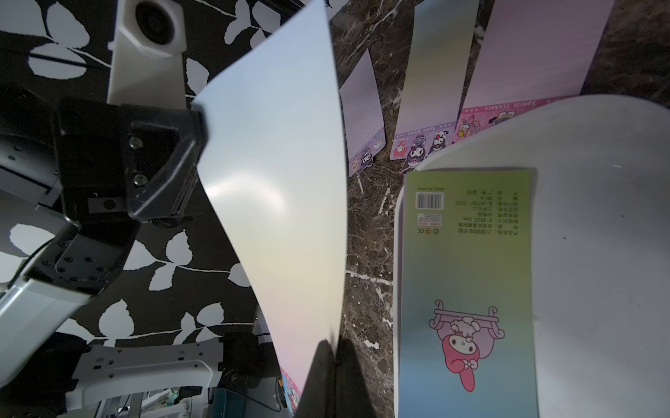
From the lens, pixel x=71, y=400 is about 314 mm away.
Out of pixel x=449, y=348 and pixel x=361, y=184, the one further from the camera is pixel x=361, y=184.
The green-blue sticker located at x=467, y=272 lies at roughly 190 mm from the camera.
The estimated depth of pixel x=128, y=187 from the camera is 138 mm.
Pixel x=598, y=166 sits 161 mm from the camera.
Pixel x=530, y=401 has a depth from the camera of 165 mm.
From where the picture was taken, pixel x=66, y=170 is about 127 mm away.
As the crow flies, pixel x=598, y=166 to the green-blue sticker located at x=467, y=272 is 109 mm.
